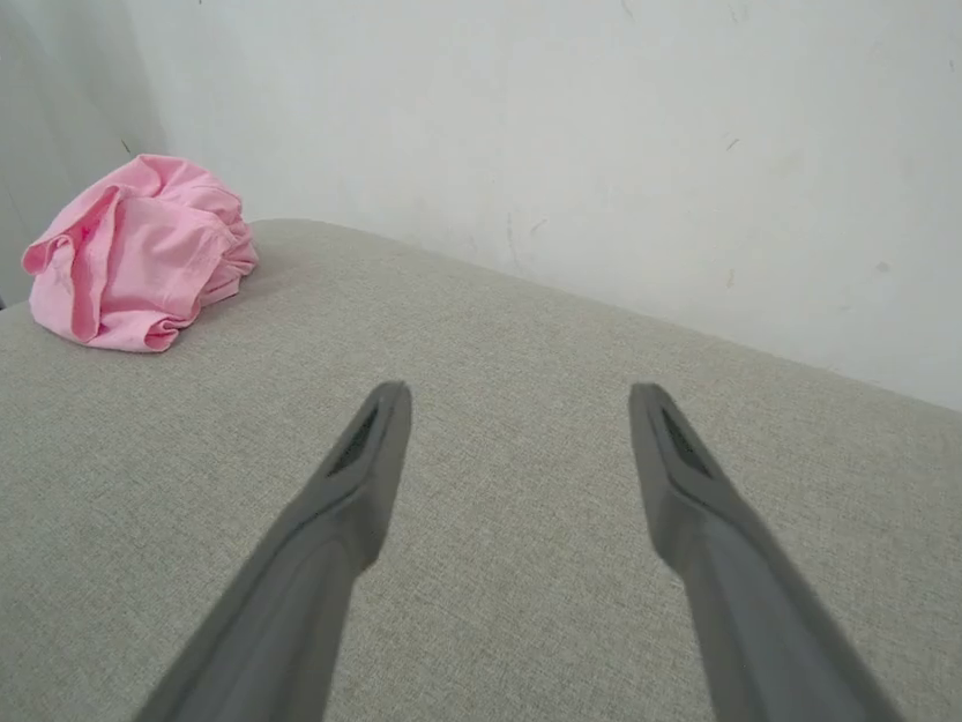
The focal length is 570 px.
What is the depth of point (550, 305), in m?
0.484
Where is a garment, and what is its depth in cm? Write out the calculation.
Position in the image: (134, 254)
Opposite edges: (49, 330), (228, 188)
Apparent size = sqrt((228 - 49)^2 + (330 - 188)^2) = 228 px
Physical size: about 16.2 cm
Distance from the camera = focal length * physical size / apparent size = 570 * 16.2 / 228 = 40.5 cm
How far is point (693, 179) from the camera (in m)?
0.546
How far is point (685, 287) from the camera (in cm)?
60.1
